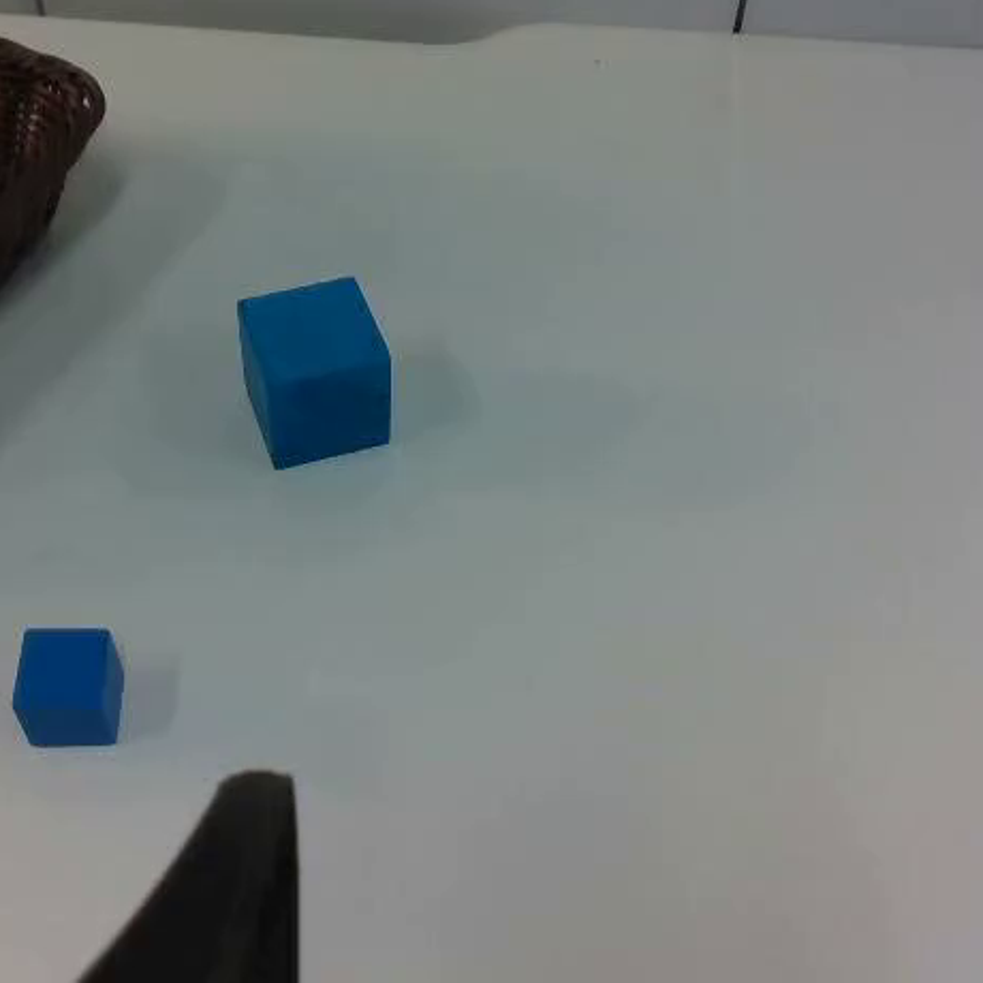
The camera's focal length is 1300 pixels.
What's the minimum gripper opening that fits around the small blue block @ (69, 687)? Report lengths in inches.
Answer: roughly 1.5 inches
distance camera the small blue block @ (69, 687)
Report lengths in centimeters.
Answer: It's about 42.4 centimeters away.
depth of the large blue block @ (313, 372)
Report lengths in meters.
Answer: Approximately 0.485 meters.
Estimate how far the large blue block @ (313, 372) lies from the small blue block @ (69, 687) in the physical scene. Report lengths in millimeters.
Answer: Around 147 millimeters, point to point.
